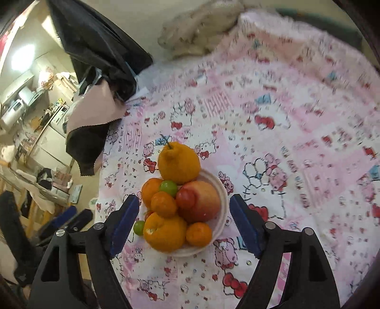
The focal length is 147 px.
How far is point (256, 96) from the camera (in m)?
0.36
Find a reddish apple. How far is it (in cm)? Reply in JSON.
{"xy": [202, 202], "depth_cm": 23.3}
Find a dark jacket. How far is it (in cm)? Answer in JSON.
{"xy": [94, 47], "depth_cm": 55.7}
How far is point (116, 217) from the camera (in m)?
0.09
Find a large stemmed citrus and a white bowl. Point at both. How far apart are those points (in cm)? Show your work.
Large stemmed citrus: pixel (179, 164), depth ~ 25.8 cm
White bowl: pixel (223, 207), depth ~ 25.3 cm
Gap across the image ~ 11.2 cm
Depth gap = 25.8 - 25.3 = 0.5 cm
Distance = sqrt(gap across the image**2 + depth gap**2) = sqrt(11.2**2 + 0.5**2) = 11.2 cm
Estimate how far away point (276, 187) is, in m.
0.24
